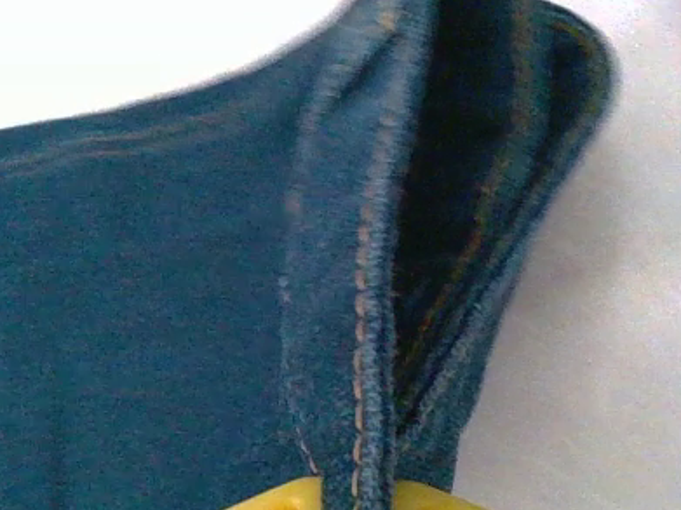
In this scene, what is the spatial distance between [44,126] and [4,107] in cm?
3.3

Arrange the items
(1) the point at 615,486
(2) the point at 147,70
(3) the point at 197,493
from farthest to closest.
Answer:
(2) the point at 147,70 → (3) the point at 197,493 → (1) the point at 615,486

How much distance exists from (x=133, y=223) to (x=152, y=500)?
3.97 inches

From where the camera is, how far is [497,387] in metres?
0.197

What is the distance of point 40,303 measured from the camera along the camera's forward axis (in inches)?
10.51

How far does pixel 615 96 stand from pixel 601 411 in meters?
0.090

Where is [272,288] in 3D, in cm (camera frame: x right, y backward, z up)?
(-2.3, -23.5, -1.1)

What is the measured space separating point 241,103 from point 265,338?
0.088m

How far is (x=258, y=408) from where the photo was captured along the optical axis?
22.7 cm

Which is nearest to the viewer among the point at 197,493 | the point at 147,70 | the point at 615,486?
the point at 615,486

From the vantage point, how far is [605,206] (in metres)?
0.194

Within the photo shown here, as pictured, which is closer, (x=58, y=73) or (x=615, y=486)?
(x=615, y=486)

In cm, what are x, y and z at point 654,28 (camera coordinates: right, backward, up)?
(9.1, -19.7, 6.6)

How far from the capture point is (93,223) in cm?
26.7

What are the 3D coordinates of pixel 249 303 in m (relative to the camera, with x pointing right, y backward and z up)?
(-0.031, -0.237, -0.017)

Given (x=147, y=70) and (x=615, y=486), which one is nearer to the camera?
(x=615, y=486)

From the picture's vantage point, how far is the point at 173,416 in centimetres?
23.7

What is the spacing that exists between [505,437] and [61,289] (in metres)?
0.175

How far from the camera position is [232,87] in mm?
256

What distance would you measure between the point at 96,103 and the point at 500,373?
0.644 feet

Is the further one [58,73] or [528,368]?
[58,73]

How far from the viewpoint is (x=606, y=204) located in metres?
0.194

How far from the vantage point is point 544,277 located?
7.77 inches
